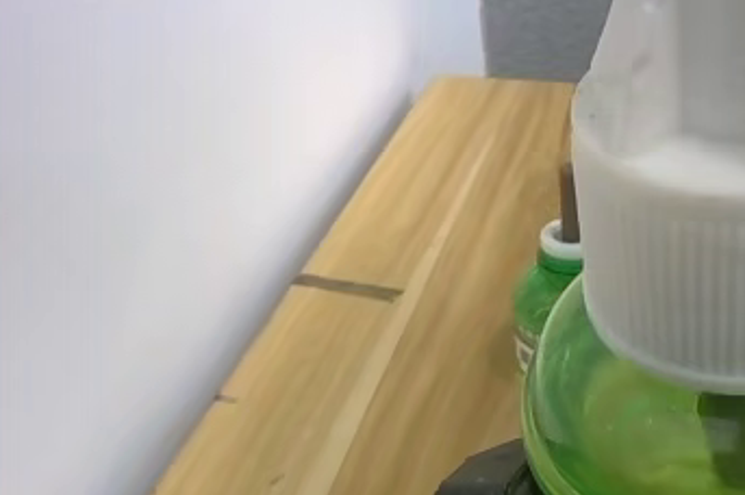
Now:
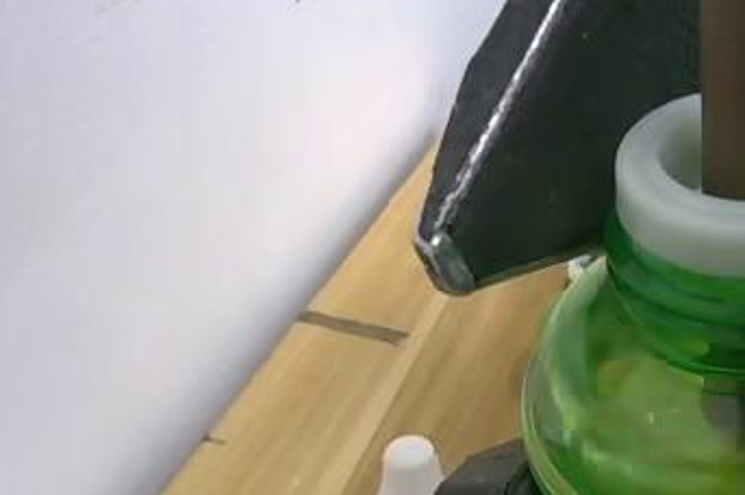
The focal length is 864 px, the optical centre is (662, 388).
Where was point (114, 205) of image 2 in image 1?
[116, 174]
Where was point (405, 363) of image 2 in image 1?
[401, 319]
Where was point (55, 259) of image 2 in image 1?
[66, 228]
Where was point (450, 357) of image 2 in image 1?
[445, 311]
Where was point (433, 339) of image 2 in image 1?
[427, 295]
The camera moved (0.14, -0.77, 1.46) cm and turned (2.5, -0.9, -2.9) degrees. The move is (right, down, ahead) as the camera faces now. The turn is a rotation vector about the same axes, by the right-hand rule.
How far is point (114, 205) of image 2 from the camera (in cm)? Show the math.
Same point in image 1: (116, 174)
Lens distortion: small
With the camera's turn undone = (116, 174) rotated by (-2.5, 0.9, 2.9) degrees = (151, 189)
Disparity in x = 151 - 114 = 37 px
Pixels from centre = 151 - 662 = -511 px
Depth = (focal length × move right - pixels from centre × move ahead) / disparity = (864 × 0.14 - (-511) × 1.46) / 37 = (120.96 - (-746.06)) / 37 = 867.02 / 37 = 23.4 cm
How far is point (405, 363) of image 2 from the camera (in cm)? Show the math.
Same point in image 1: (401, 319)
Lens distortion: small
With the camera's turn undone = (401, 319) rotated by (-2.5, 0.9, 2.9) degrees = (419, 344)
Disparity in y = 344 - 363 = -19 px
Pixels from centre = 344 - 388 = -44 px
Depth = (focal length × move down - pixels from centre × move ahead) / disparity = (864 × (-0.77) - (-44) × 1.46) / (-19) = (-665.28 - (-64.24)) / (-19) = -601.04 / (-19) = 31.6 cm
